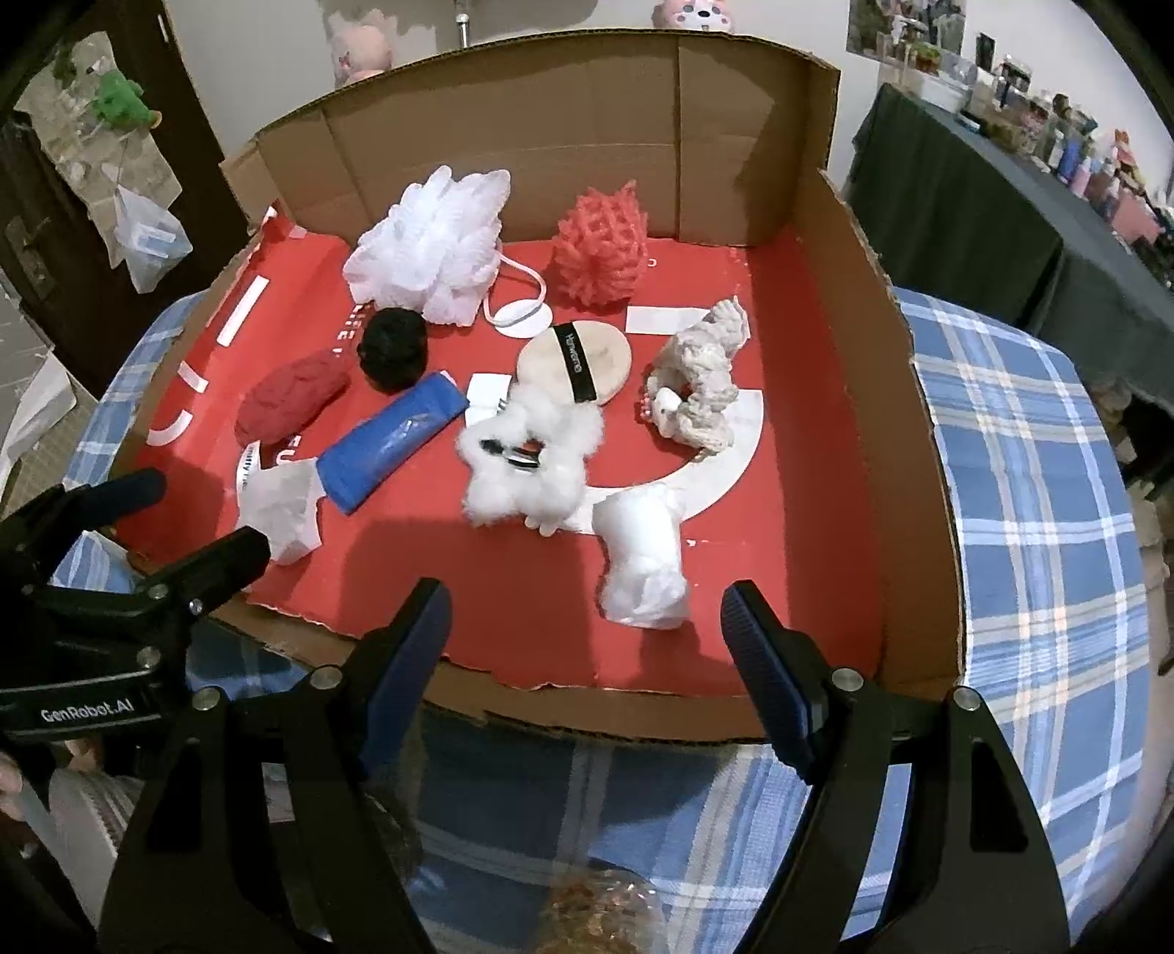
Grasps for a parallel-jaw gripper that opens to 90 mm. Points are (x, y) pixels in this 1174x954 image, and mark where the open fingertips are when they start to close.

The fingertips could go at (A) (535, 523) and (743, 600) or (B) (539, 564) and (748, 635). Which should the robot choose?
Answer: B

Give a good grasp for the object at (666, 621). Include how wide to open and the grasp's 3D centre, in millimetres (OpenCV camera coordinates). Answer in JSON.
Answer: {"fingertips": [[570, 569], [706, 553]], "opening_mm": 50, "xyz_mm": [20, 34, 160]}

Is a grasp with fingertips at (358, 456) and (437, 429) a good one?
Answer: No

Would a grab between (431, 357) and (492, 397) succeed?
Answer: No

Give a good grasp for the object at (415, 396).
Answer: [[324, 504], [470, 383]]

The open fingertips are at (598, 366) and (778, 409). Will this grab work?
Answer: Yes

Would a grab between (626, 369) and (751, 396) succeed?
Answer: Yes

